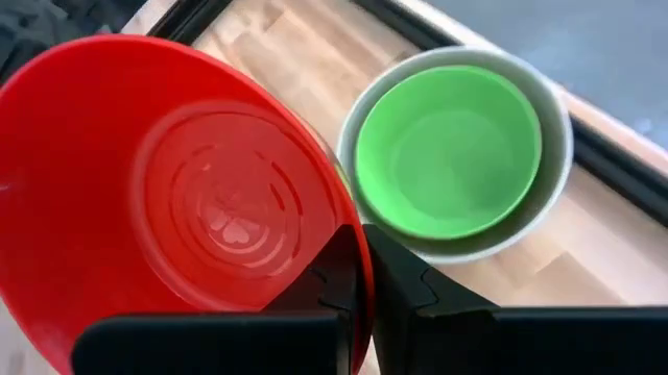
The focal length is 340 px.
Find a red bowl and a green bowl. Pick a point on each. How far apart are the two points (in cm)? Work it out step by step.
Red bowl: pixel (177, 203), depth ≈ 13.9 cm
Green bowl: pixel (449, 150), depth ≈ 27.3 cm
Gap in the image plane ≈ 16.1 cm
Depth gap = 27.3 − 13.9 = 13.4 cm
Total distance = √(gap in the image plane² + depth gap²) = √(16.1² + 13.4²) = 20.9 cm
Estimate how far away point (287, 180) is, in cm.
13.0
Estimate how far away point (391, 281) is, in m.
0.072
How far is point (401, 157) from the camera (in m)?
0.284
